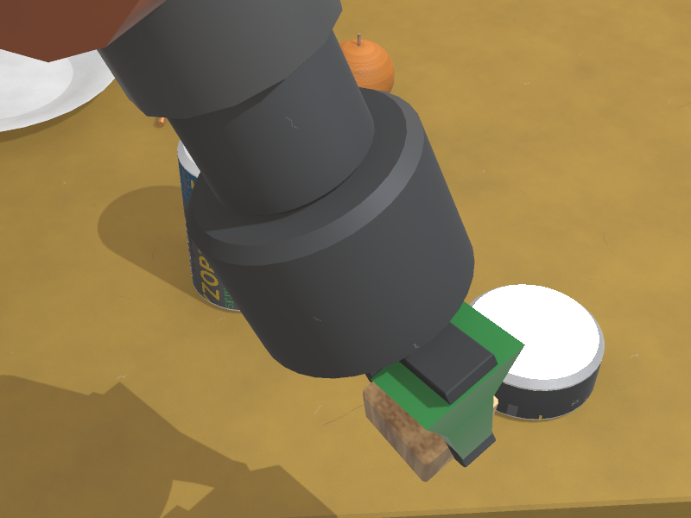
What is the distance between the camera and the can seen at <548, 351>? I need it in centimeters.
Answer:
55.8
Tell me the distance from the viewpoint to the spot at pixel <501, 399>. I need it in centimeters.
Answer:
55.6
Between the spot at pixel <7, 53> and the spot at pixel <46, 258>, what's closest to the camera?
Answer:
spot at pixel <46, 258>
